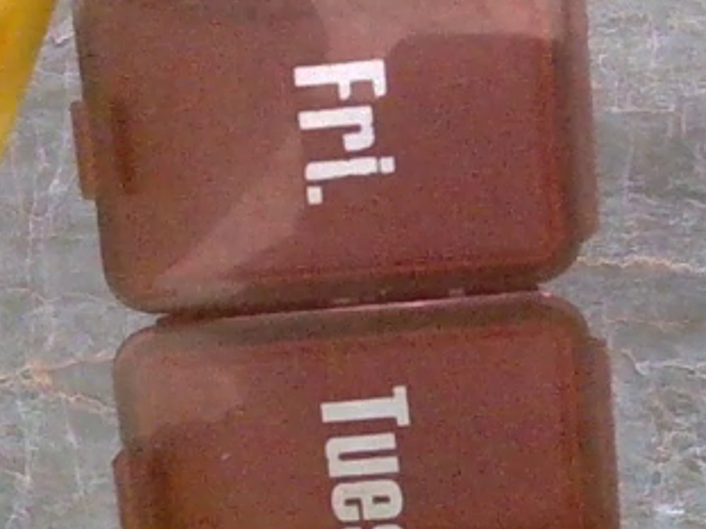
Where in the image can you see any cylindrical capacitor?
The camera can't see the cylindrical capacitor from here.
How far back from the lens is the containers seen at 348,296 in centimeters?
That's 7.0 centimetres.
